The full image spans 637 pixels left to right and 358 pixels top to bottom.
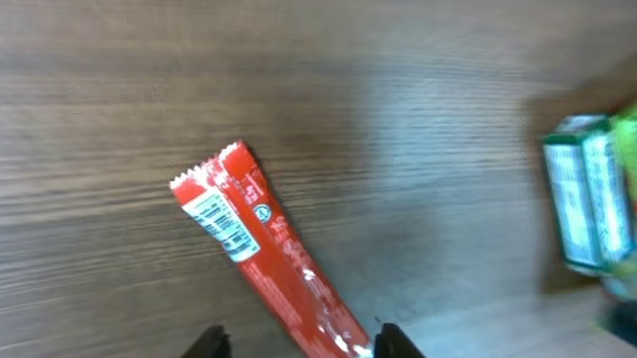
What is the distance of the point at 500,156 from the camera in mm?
265

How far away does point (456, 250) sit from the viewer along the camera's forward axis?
0.852ft

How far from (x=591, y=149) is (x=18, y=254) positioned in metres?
0.285

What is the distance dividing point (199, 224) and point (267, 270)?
36 millimetres

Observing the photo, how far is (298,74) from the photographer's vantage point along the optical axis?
7.85 inches

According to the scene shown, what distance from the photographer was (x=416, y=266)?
247mm

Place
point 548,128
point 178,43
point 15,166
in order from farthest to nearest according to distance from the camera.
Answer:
1. point 548,128
2. point 178,43
3. point 15,166

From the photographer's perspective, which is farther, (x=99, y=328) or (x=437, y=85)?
(x=437, y=85)

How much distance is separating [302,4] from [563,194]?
0.655 feet

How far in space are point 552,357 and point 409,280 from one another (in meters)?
0.154

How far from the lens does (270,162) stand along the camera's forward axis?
19.9 centimetres

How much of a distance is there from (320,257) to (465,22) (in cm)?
14.3

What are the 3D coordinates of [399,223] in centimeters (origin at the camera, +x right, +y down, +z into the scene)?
(4.2, 2.3, 23.7)

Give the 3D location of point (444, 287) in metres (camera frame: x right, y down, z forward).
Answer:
(0.072, 0.062, 0.259)

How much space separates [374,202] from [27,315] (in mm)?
157

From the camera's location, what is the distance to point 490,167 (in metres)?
0.263

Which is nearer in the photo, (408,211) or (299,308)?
(299,308)

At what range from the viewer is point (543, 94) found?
275 millimetres

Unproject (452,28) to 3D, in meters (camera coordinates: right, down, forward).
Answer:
(0.069, -0.077, 0.236)

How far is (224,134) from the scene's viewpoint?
0.188 meters

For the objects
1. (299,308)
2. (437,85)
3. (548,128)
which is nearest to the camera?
(299,308)

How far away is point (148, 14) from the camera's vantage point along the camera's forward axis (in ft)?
0.553

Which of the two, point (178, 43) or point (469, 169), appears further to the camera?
point (469, 169)
